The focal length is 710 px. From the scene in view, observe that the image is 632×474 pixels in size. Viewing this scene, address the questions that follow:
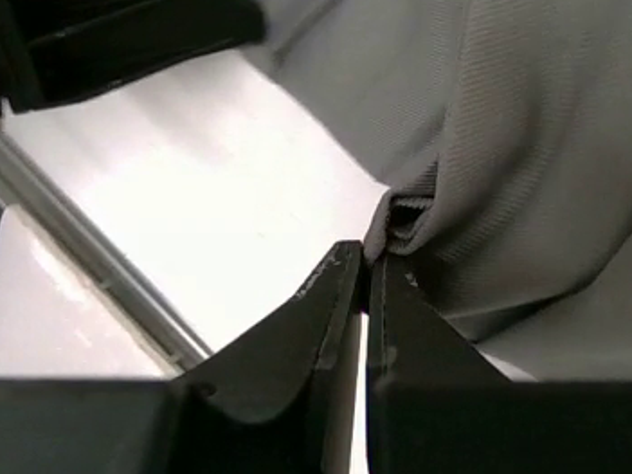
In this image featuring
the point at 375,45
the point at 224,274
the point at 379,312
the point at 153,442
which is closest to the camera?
the point at 153,442

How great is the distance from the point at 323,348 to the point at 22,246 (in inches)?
13.53

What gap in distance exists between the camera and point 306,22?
24.0 centimetres

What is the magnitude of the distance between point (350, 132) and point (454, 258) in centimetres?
8.4

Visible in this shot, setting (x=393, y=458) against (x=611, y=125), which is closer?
(x=393, y=458)

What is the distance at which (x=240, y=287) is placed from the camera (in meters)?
0.32

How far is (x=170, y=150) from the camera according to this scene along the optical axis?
31.6cm

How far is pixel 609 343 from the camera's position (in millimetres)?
207

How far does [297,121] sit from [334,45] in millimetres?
41

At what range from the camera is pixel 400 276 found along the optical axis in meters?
0.12

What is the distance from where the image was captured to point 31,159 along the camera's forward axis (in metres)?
0.37

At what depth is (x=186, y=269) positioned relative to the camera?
339 millimetres

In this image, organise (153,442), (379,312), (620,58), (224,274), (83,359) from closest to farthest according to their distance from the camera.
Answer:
(153,442)
(379,312)
(620,58)
(224,274)
(83,359)

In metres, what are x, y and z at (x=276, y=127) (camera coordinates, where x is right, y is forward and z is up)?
(-0.015, 0.279, 0.043)

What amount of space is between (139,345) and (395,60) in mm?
220

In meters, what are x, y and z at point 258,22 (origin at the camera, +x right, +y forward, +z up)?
(-0.020, 0.249, 0.076)

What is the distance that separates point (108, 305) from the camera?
0.38m

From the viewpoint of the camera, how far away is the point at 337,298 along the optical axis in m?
0.11

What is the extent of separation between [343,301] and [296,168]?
17.3 cm

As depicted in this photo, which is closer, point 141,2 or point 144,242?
point 141,2

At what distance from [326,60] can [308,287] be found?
0.14 meters

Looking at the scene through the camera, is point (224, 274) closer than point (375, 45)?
No

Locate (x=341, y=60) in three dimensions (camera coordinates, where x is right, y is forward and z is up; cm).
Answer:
(0.9, 23.9, 6.1)
